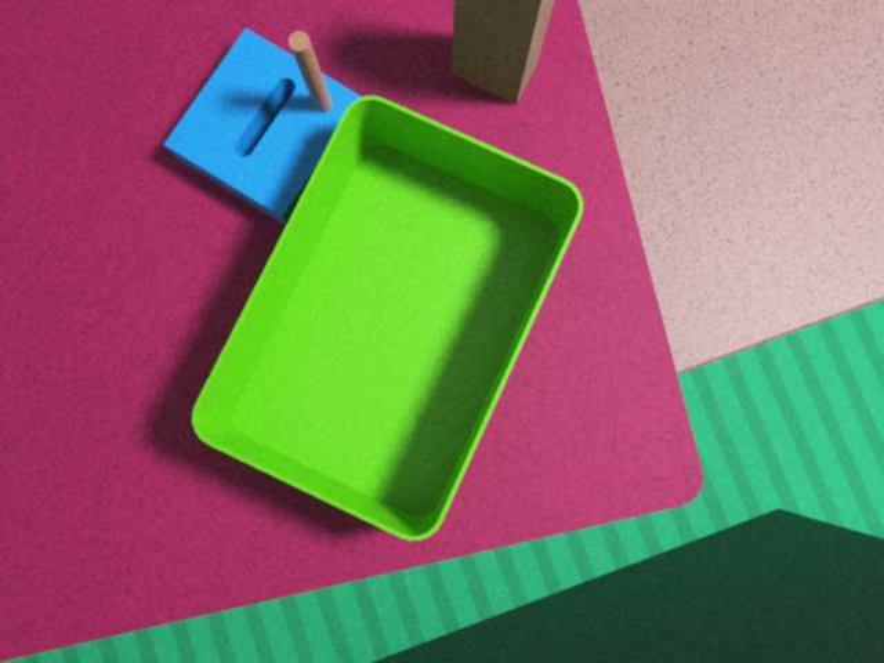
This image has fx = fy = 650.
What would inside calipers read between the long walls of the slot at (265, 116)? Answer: about 1.0 cm
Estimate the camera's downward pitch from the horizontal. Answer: about 83°
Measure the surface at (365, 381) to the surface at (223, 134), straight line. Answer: about 15.3 cm
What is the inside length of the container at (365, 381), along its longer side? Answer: about 17.9 cm
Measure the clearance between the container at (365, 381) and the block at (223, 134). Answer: about 1.0 cm
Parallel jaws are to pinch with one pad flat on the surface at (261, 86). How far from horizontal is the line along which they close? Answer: about 90°
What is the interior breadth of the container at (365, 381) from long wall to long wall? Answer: about 12.1 cm
